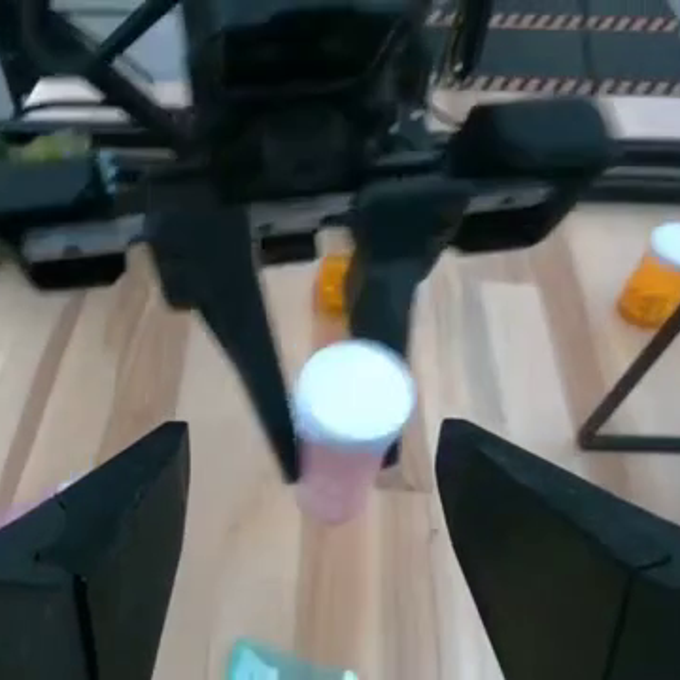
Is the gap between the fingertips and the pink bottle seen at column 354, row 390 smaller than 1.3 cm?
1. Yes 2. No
2. No

